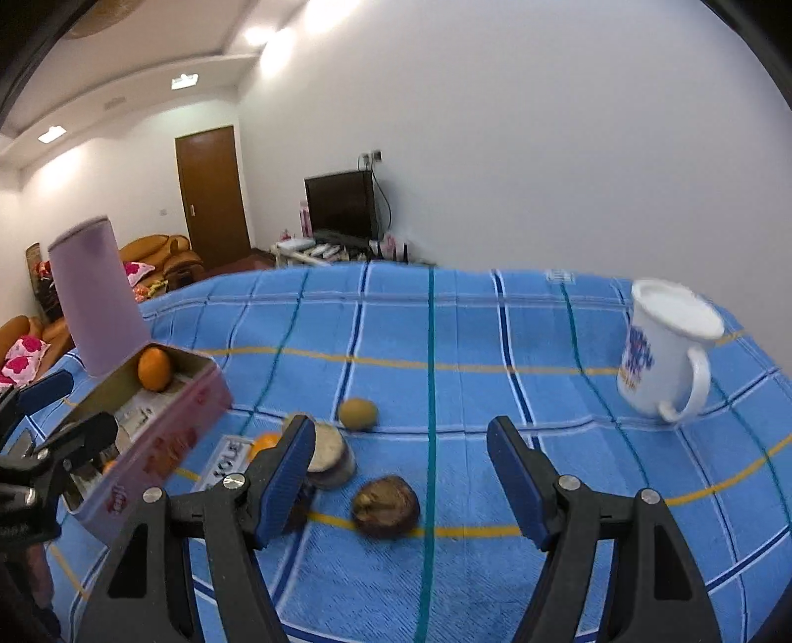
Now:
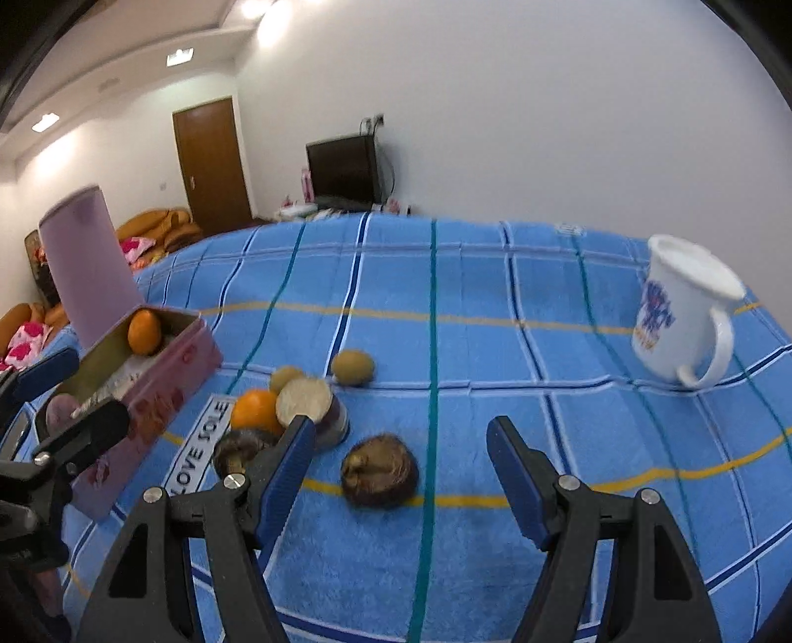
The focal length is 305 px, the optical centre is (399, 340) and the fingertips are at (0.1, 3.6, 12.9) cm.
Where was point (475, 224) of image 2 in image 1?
[470, 273]
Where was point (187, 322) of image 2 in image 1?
[200, 365]
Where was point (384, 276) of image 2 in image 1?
[385, 325]
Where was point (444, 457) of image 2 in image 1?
[442, 494]
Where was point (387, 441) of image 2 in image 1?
[392, 482]
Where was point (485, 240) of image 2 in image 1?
[480, 289]
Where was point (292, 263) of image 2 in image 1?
[297, 309]
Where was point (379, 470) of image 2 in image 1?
[385, 507]
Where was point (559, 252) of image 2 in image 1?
[549, 299]
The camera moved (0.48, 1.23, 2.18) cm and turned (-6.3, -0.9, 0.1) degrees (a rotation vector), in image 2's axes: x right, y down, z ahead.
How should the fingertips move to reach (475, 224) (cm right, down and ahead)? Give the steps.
Match in image 1: (470, 273)
Lens distortion: too large to triangulate
Depth by eye ≈ 30.0 cm
Right of the camera ≈ 8.1 cm
Down from the camera ≈ -12.4 cm
Offset = (right, down, depth) − fingertips = (8.1, -12.4, 30.0) − (0.1, 3.6, 12.9) = (8.0, -16.0, 17.1) cm
Is that point where the fingertips would close? no
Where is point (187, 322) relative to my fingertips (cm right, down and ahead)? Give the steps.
Match in image 1: (200, 365)
Lens distortion: too large to triangulate
Depth by eye ≈ 23.2 cm
Right of the camera ≈ -19.6 cm
Down from the camera ≈ -1.7 cm
Offset = (right, down, depth) − fingertips = (-19.6, -1.7, 23.2) − (0.1, 3.6, 12.9) = (-19.7, -5.3, 10.3) cm
Is that point where the fingertips would close? no
